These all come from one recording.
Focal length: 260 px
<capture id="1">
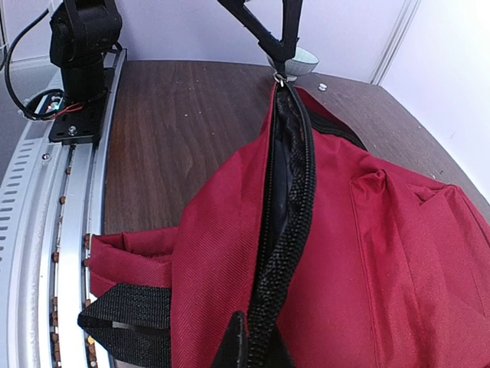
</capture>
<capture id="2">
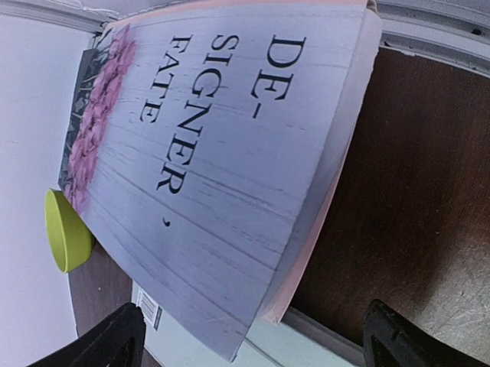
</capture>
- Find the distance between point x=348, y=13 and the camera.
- 8.0 centimetres.
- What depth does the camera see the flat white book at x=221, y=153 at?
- 10.1 centimetres.
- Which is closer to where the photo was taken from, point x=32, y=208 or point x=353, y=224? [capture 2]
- Point x=353, y=224.
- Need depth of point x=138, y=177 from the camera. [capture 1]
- 25.5 centimetres.
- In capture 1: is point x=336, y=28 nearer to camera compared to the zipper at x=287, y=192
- No.
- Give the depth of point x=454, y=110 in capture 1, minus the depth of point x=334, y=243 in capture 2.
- 37.3 centimetres.
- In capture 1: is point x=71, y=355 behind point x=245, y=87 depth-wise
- No.
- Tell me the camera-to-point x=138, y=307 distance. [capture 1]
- 12.5 centimetres.
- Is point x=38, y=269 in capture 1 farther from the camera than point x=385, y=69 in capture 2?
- Yes.
